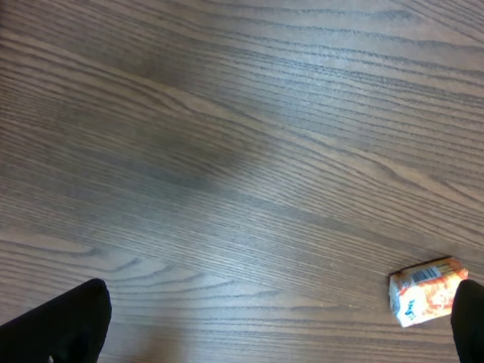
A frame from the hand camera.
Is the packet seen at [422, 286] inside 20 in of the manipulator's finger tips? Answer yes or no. yes
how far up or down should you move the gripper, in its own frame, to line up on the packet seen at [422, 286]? down: 6.4 in
